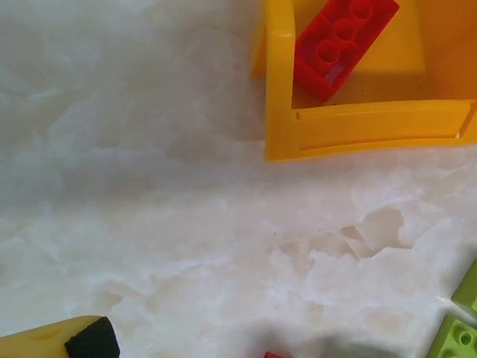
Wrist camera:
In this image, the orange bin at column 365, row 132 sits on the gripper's right.
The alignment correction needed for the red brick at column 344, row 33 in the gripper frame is 3 cm right and 7 cm up.
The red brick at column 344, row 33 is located 16 cm from the end effector's fingertips.
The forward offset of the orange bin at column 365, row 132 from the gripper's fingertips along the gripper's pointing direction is 11 cm.
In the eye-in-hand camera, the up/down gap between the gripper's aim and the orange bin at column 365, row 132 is 2 cm up.
